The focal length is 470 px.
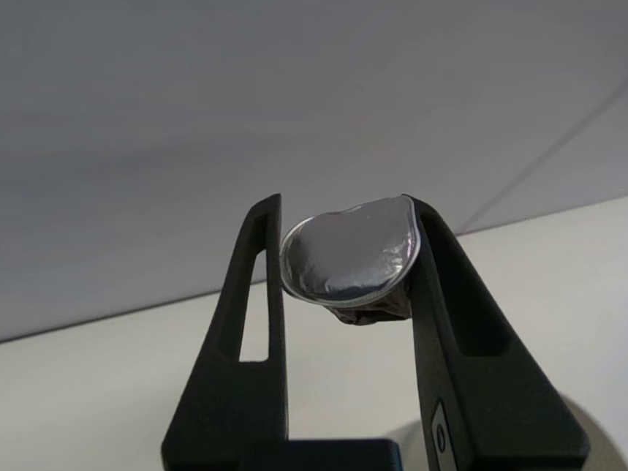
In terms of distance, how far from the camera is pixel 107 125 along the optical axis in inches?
5.10

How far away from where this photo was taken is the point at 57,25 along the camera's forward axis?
3.89 inches

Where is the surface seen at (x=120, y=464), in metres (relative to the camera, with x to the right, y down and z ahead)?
(-0.088, 0.105, 0.214)

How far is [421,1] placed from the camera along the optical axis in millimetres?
131

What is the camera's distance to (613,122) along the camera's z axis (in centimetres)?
27.6

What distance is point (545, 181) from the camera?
327 millimetres

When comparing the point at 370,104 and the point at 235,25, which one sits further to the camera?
the point at 370,104

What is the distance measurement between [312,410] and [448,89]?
0.585ft

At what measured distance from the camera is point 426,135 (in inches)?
8.00

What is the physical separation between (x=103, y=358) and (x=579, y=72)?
0.853 ft

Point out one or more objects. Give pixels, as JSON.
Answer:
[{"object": "coffee capsule", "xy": [351, 260]}]

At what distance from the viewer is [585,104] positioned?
236mm

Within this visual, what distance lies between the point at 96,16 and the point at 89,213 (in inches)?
3.15

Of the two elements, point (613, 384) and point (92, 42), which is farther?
point (613, 384)

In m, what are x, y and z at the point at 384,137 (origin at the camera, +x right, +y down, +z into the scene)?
(0.028, -0.040, 0.191)

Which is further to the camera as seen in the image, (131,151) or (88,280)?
(88,280)

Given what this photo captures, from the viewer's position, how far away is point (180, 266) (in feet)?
0.745

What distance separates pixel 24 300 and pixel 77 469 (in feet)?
0.258
